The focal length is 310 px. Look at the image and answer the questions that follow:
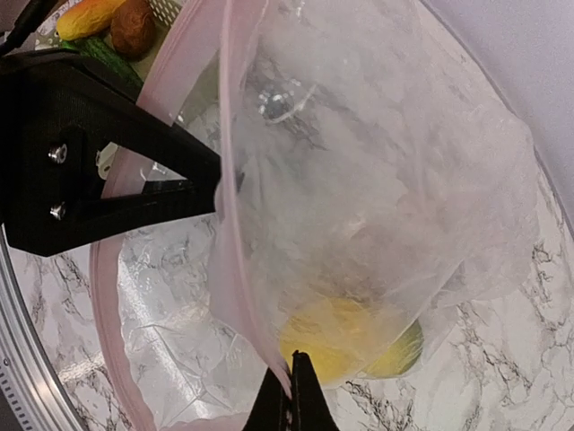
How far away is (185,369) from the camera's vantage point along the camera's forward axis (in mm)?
284

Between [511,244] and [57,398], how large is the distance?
1.990 feet

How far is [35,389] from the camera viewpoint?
27.5 centimetres

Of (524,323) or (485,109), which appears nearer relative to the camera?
(524,323)

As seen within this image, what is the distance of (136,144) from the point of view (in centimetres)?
8.7

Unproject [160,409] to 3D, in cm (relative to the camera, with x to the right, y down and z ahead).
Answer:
(-13.2, 21.7, 27.7)

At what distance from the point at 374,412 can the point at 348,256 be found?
18.1 cm

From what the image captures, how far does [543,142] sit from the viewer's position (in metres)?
0.325

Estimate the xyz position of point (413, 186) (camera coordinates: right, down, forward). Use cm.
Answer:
(14.9, -3.0, 32.4)

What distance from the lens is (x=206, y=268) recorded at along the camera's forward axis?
306mm

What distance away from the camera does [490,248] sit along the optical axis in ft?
1.003

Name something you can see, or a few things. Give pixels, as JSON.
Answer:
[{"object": "zipper", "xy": [235, 224]}, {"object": "yellow fruit", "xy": [345, 347]}]

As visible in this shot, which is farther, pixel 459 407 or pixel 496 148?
pixel 496 148

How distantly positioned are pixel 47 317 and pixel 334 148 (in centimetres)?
40.2

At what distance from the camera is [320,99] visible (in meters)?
0.336

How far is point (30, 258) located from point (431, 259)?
0.486 meters

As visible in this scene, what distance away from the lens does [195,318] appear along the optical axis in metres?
0.297
